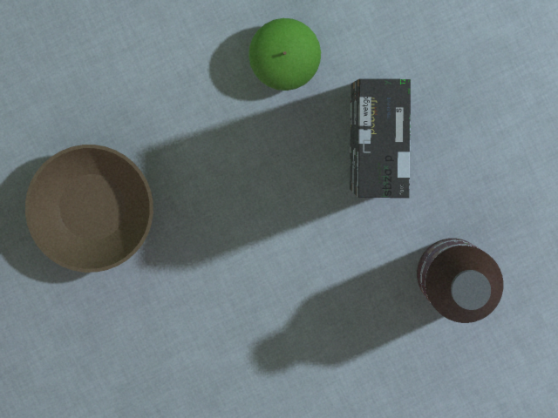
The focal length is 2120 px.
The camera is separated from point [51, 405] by 1.81 m.
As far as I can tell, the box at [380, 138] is 1.60 m from the camera.
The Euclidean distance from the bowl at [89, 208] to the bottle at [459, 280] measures 0.35 m.
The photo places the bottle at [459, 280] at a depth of 1.62 m.
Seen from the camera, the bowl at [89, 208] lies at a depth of 1.80 m.
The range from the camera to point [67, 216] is 1.80 m.
